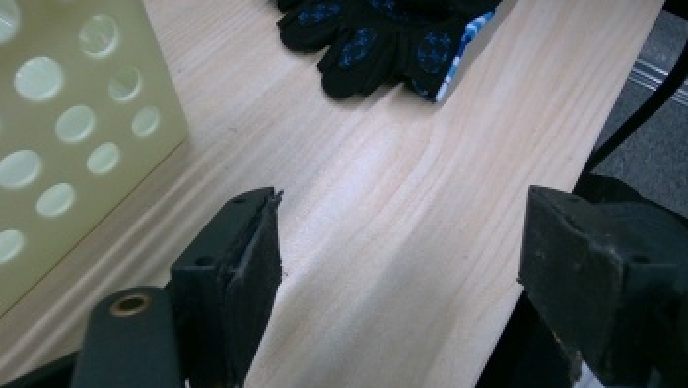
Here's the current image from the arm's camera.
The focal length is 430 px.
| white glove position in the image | no white glove in view |
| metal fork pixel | not visible |
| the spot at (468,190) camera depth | 142 mm |
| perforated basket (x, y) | (38,97) |
